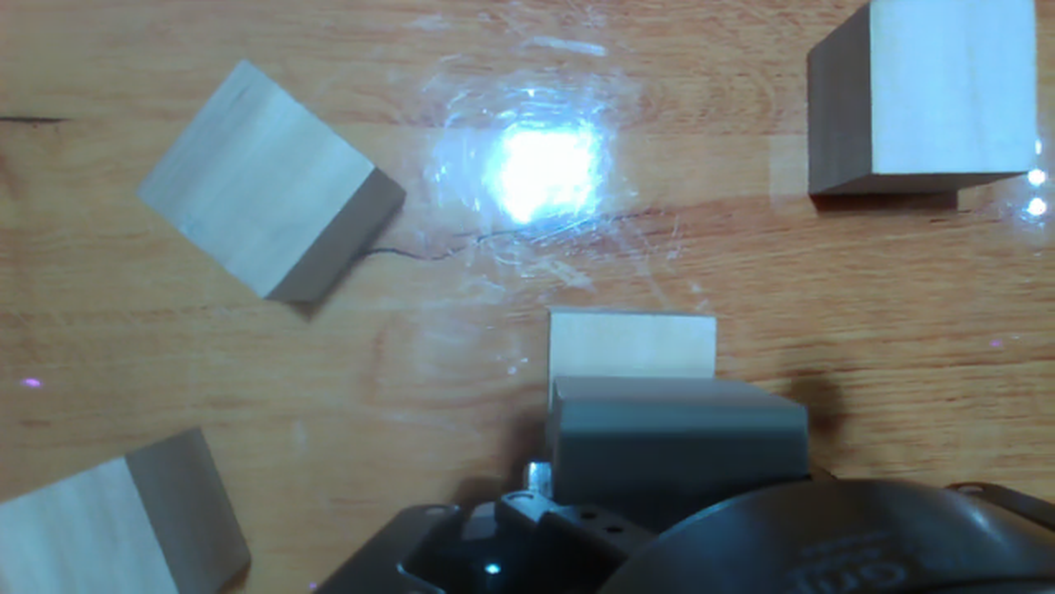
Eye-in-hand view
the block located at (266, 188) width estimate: 7.5cm
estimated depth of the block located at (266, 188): 25.5cm
